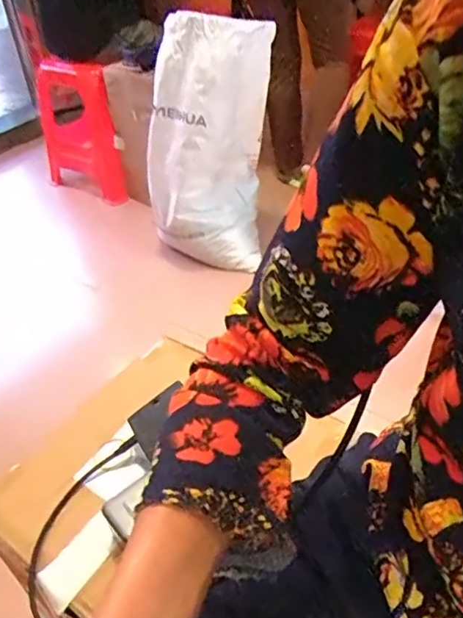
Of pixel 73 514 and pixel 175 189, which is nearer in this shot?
pixel 73 514

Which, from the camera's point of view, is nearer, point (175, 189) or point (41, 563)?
point (41, 563)

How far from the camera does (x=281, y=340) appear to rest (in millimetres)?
325

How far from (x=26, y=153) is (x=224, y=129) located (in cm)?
142.3

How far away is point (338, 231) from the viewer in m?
0.280

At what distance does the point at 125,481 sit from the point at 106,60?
62.43 inches

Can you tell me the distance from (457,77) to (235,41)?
1.261 meters

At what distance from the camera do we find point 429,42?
218 millimetres

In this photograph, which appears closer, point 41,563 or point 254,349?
point 254,349

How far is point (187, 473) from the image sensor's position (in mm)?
283

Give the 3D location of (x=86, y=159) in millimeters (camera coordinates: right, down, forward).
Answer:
(-602, -620, 2246)

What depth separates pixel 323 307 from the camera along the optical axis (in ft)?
0.992

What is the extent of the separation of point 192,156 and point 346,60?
1.086m

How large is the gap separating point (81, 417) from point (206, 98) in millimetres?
974

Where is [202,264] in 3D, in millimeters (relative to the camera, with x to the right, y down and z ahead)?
(-96, -143, 1752)

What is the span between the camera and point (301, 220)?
306 mm

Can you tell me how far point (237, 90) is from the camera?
1.398 m

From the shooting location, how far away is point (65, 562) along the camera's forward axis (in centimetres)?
53.2

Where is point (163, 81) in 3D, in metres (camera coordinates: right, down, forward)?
(-0.183, -0.608, 1.447)

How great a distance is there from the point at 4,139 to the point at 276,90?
1385mm

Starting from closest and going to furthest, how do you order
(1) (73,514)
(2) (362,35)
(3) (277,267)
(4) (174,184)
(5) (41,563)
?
1. (3) (277,267)
2. (5) (41,563)
3. (1) (73,514)
4. (4) (174,184)
5. (2) (362,35)

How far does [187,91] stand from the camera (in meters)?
1.483

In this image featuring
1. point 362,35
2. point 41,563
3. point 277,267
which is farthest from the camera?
point 362,35
